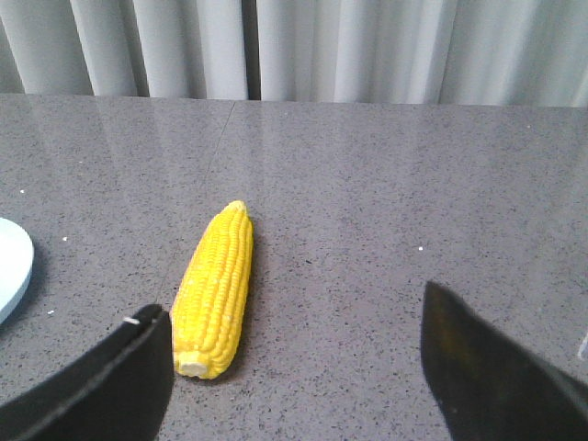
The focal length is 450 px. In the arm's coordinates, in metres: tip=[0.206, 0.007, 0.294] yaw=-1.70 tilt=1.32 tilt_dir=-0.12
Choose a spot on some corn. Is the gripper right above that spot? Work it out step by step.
Corn: pixel (209, 305)
Going straight down, the gripper lands: below the picture
Error right in the picture: about -0.066 m
Error up in the picture: about 0.138 m
Picture right, in the arm's axes = (cos(yaw), sin(yaw)) = (cos(-1.70), sin(-1.70)) = (-0.129, -0.992)
Picture up, in the arm's axes = (-sin(yaw), cos(yaw)) = (0.992, -0.129)
Move = error right * picture right + error up * picture up = -0.066 * (-0.129, -0.992) + 0.138 * (0.992, -0.129) = (0.145, 0.048) m
Goal = tip + move = (0.206, 0.007) + (0.145, 0.048) = (0.351, 0.055) m
Length of the move = sqrt(0.145^2 + 0.048^2) = 0.153 m
Lined up (within 0.02 m)? 0.153 >= 0.02, so no
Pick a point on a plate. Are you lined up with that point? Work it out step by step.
Plate: pixel (16, 252)
Going straight down, the gripper lands: below the picture
Error right in the picture: about -0.249 m
Error up in the picture: about 0.227 m
Picture right, in the arm's axes = (cos(yaw), sin(yaw)) = (cos(-1.70), sin(-1.70)) = (-0.129, -0.992)
Picture up, in the arm's axes = (-sin(yaw), cos(yaw)) = (0.992, -0.129)
Move = error right * picture right + error up * picture up = -0.249 * (-0.129, -0.992) + 0.227 * (0.992, -0.129) = (0.257, 0.218) m
Goal = tip + move = (0.206, 0.007) + (0.257, 0.218) = (0.463, 0.225) m
Length of the move = sqrt(0.257^2 + 0.218^2) = 0.337 m
Lined up (within 0.02 m)? 0.337 >= 0.02, so no
